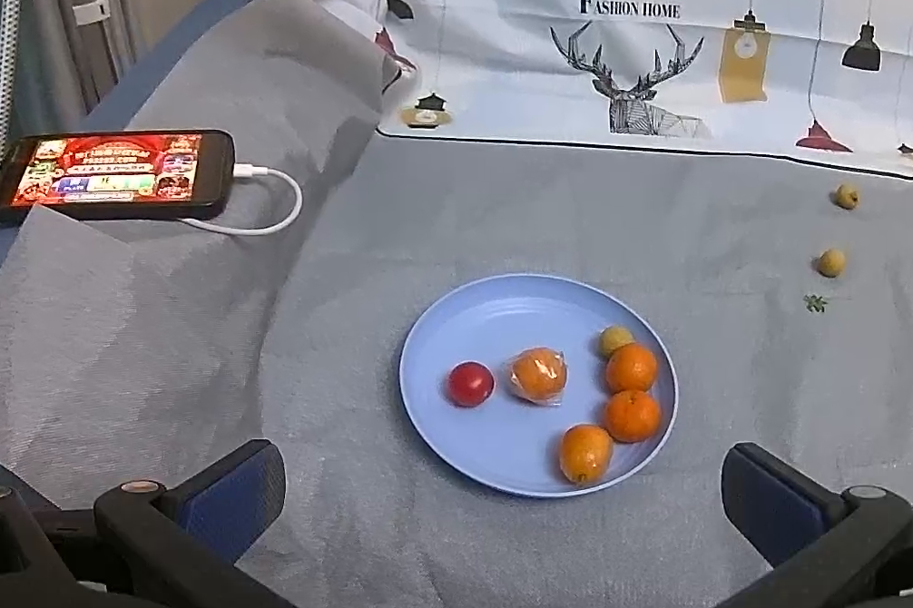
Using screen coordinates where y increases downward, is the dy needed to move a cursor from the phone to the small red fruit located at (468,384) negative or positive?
positive
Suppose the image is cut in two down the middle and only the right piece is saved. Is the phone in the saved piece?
no
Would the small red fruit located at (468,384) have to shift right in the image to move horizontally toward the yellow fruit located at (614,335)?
yes
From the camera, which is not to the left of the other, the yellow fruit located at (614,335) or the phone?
the yellow fruit
